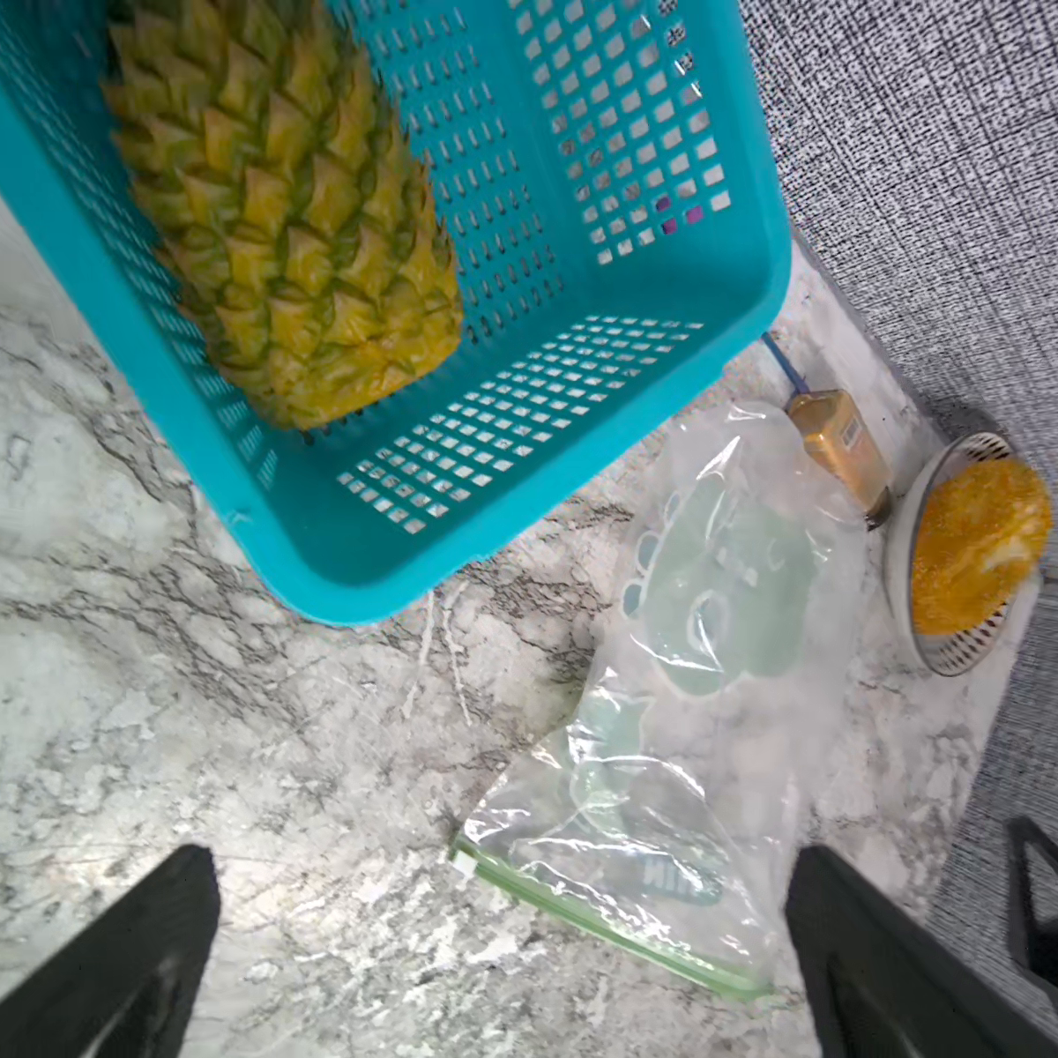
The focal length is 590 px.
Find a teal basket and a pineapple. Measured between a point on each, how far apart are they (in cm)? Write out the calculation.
Teal basket: pixel (582, 112), depth ≈ 29.0 cm
Pineapple: pixel (282, 185), depth ≈ 17.5 cm
Offset across the image ≈ 14.5 cm
Depth offset = 29.0 − 17.5 = 11.5 cm
Total distance = √(offset across the image² + depth offset²) = √(14.5² + 11.5²) = 18.5 cm
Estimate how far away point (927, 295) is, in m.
0.46
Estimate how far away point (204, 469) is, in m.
0.17
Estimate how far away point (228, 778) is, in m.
0.28
